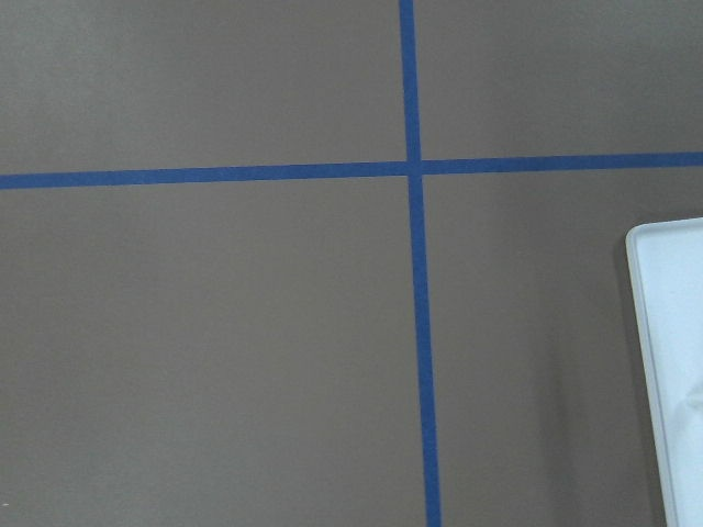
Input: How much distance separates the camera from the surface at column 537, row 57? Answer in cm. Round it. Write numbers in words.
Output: thirty-six centimetres
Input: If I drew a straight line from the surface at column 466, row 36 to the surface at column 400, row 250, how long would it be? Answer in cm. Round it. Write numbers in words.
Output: sixteen centimetres
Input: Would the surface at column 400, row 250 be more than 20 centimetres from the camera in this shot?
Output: yes
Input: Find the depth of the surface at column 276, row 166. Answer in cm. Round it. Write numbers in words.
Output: thirty-five centimetres
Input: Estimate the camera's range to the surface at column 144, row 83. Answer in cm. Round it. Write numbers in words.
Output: thirty-five centimetres
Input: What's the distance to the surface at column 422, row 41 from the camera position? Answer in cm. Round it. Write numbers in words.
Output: thirty-six centimetres
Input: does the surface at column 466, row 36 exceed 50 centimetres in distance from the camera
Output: no
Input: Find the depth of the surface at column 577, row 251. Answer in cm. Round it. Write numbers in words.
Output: thirty-five centimetres
